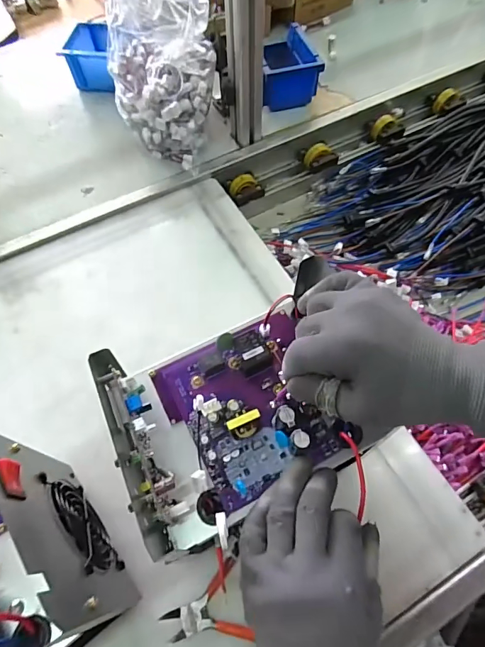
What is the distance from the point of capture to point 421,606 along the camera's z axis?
1.260 feet

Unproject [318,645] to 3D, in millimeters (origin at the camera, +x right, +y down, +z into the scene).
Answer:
(45, 191, 246)

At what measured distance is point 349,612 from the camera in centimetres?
24.4

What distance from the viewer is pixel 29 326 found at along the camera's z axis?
53.7 centimetres

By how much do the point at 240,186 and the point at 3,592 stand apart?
58.6cm

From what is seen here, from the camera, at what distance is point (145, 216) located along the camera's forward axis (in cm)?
63.1

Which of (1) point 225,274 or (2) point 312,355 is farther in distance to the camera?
(1) point 225,274

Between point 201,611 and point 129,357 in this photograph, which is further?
point 129,357

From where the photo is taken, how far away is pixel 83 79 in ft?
2.413

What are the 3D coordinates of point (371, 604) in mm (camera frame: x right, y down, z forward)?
(82, 178, 264)

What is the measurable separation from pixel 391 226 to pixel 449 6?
64.5 centimetres

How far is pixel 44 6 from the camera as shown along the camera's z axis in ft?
3.468

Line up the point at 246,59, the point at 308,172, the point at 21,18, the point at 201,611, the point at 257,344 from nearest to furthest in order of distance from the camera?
the point at 257,344, the point at 201,611, the point at 246,59, the point at 308,172, the point at 21,18

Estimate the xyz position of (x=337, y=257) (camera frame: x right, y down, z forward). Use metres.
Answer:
(0.147, -0.102, 0.646)

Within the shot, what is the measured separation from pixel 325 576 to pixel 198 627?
0.654 feet

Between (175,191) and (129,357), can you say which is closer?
(129,357)

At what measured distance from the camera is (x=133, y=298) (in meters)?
0.563

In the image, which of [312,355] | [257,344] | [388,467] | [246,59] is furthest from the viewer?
[246,59]

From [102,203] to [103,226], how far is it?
42mm

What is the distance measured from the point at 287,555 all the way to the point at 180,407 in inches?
5.35

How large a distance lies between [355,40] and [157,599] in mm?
1022

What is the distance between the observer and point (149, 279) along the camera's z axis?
58.2 cm

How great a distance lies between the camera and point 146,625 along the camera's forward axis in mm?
377
